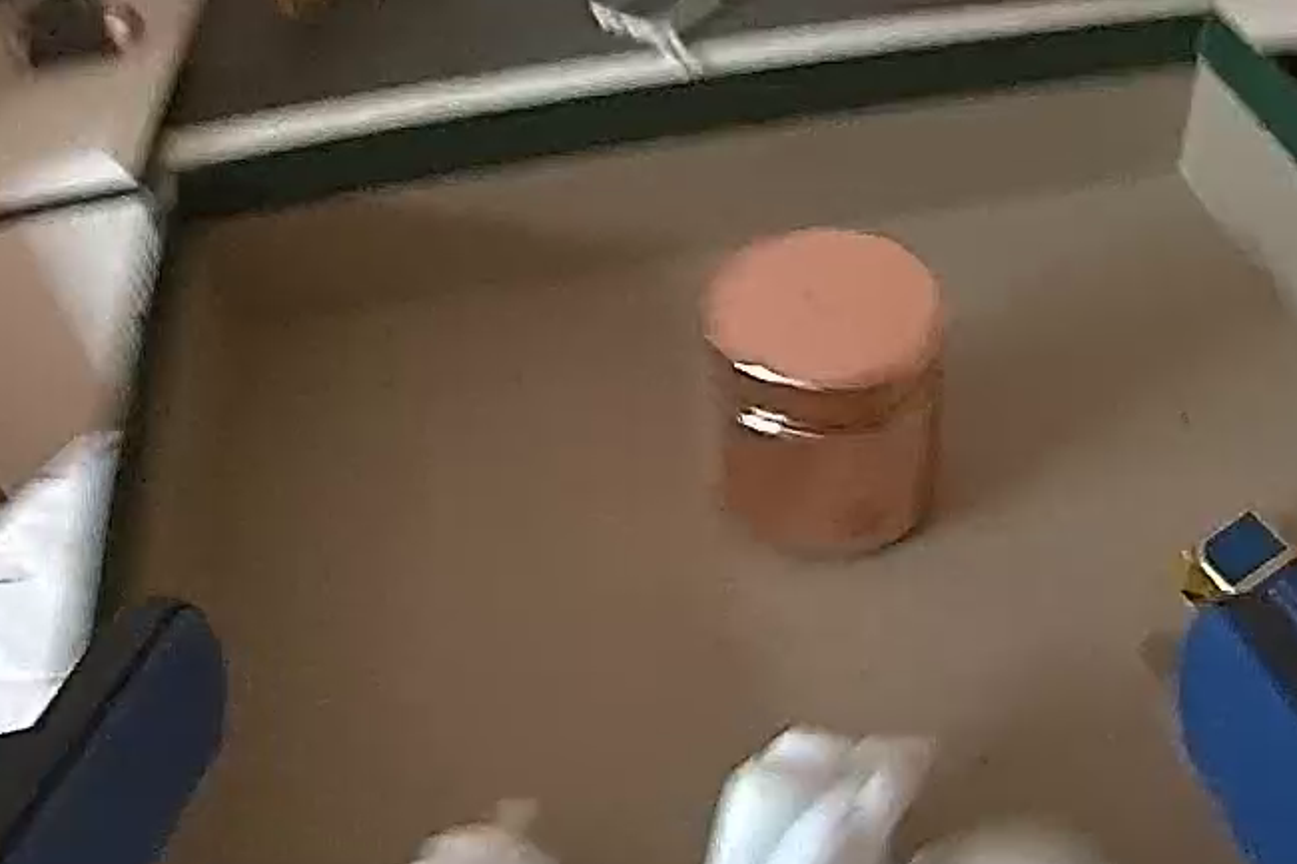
**From this photo, how wide is the rose-gold canister at column 825, row 328?
A. 0.105 m
B. 0.065 m
C. 0.041 m
D. 0.025 m**
C. 0.041 m

**Longest visible extent of the rose-gold canister at column 825, row 328?
A. 0.019 m
B. 0.035 m
C. 0.065 m**
C. 0.065 m

**what depth is the rose-gold canister at column 825, row 328 at
A. 0.388 m
B. 0.225 m**
B. 0.225 m

